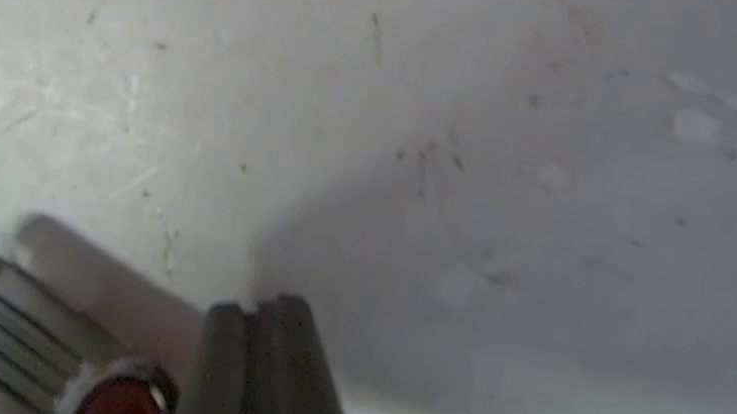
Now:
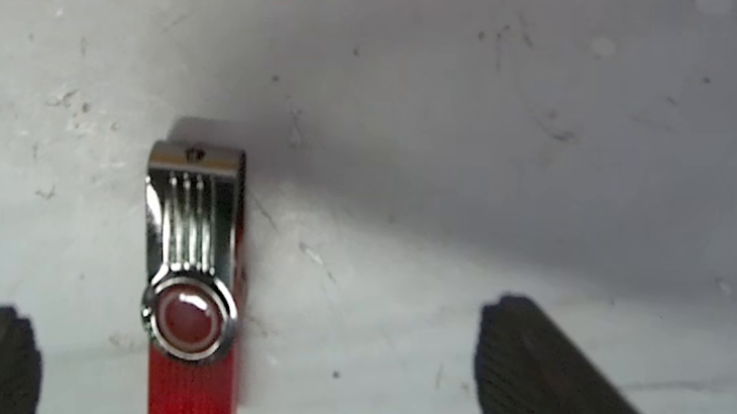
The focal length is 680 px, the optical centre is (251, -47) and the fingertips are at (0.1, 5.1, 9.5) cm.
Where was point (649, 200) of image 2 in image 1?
[602, 357]
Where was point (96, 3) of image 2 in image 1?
out of view
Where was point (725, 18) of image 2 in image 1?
[710, 148]
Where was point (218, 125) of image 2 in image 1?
[78, 245]
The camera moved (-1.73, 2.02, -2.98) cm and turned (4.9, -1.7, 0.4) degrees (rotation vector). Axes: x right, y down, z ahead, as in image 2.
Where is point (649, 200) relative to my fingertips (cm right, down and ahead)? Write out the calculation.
Same point in image 1: (602, 357)
Lens distortion: small
Corrected for the turn = (602, 357) rotated by (-4.9, 1.7, -0.4) degrees = (653, 445)
Parallax in y = 445 - 200 = 245 px
Pixels from centre = 445 - (-47) = 492 px
Depth = (focal length · move down - pixels from centre · move ahead) / parallax = (680 · 2.02 - 492 · (-2.98)) / 245 = (1373.6 - (-1466.16)) / 245 = 2839.76 / 245 = 11.6 cm
Right of the camera ≈ 6.8 cm
Down from the camera ≈ 3.9 cm
From the fingertips = (right, down, depth) - fingertips = (6.8, 3.9, 11.6) - (0.1, 5.1, 9.5) = (6.7, -1.2, 2.1) cm
Would closing now pinch that exact spot? no
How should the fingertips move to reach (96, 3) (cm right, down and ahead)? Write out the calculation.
Same point in image 1: out of view, so can't triangulate
Estimated depth ≈ 13.5 cm
Right of the camera = (x - centre x) · depth / focal length = (96 - 251) · 13.5 / 680 = -3.1 cm
Down from the camera = (y - centre y) · depth / focal length = (3 - (-47)) · 13.5 / 680 = 1.0 cm
From the fingertips = (right, down, depth) - fingertips = (-3.1, 1.0, 13.5) - (0.1, 5.1, 9.5) = (-3.2, -4.1, 4.0) cm
Would closing now pinch that exact spot? no
